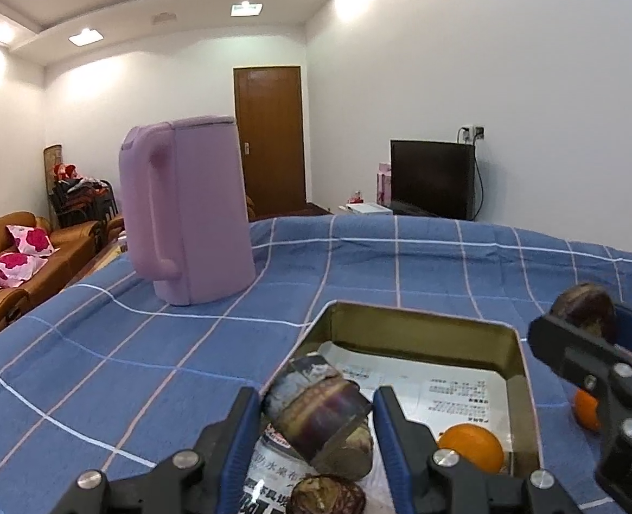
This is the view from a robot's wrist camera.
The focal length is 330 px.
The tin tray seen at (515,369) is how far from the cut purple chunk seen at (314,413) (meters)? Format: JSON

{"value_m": 0.165}

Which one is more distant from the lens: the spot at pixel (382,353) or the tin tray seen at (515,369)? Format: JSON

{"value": "spot at pixel (382,353)"}

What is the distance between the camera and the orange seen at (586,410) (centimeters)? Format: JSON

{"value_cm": 15.3}

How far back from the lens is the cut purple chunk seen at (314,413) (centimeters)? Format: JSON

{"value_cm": 10.0}

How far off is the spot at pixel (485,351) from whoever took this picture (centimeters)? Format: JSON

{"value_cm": 22.5}

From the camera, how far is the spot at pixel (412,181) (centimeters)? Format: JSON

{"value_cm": 197.6}

